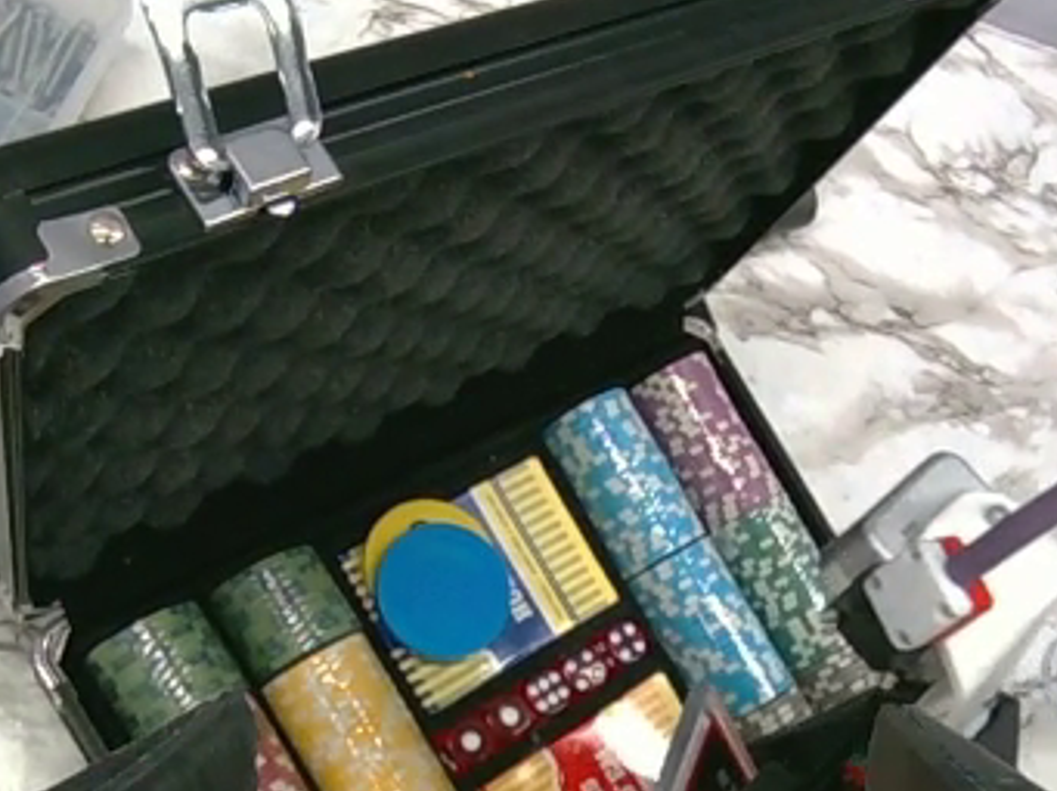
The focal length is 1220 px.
### In the real world, how wide is the blue disc located at (441, 575), in cm? Digits only.
4.7

### Say the depth of the yellow disc located at (413, 513). Use cm. Digits only.
44.1

### Can you tell me which is farther away, the blue disc located at (441, 575) or the case located at (283, 305)?
blue disc

